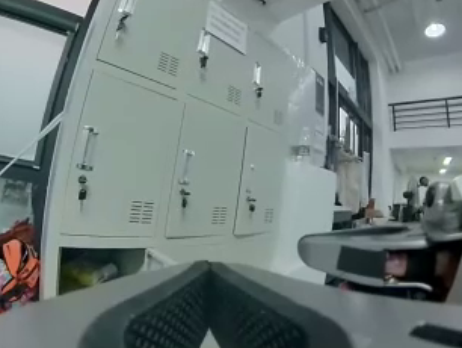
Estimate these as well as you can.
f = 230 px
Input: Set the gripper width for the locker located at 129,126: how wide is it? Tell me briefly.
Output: I'd estimate 256 mm.
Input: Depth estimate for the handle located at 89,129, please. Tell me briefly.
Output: The depth is 538 mm.
